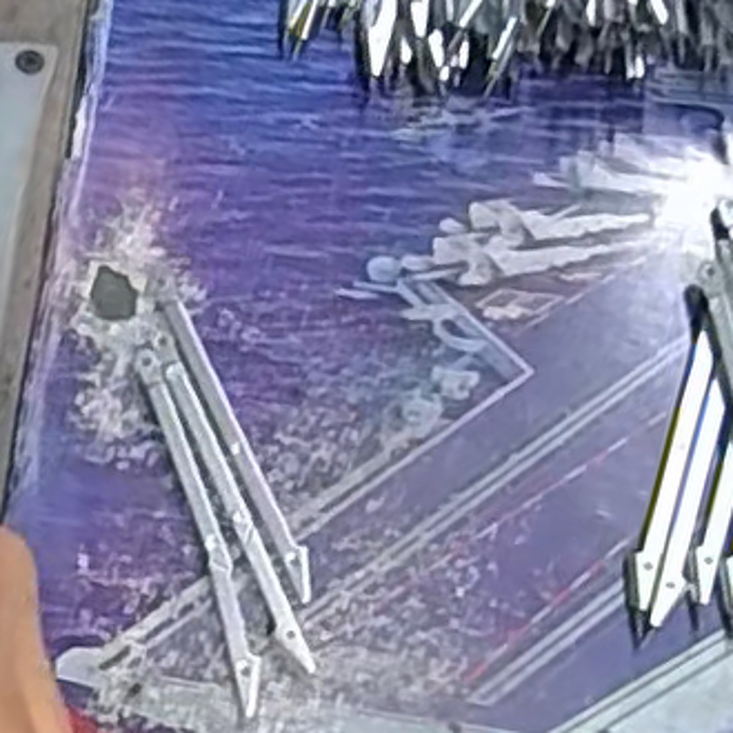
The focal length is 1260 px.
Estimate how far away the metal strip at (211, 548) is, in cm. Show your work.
Endpoints: (149, 350), (257, 707)
Physical size ≈ 8.8 cm
Size in the image = √((257 - 149)² + (707 - 350)²) = 373 px
Depth = focal length · physical size / size in the image = 1260 · 8.8 / 373 = 29.7 cm
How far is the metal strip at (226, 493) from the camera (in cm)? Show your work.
Endpoints: (166, 366), (310, 672)
Physical size ≈ 8.0 cm
Size in the image = √((310 - 166)² + (672 - 366)²) = 338 px
Depth = focal length · physical size / size in the image = 1260 · 8.0 / 338 = 29.8 cm
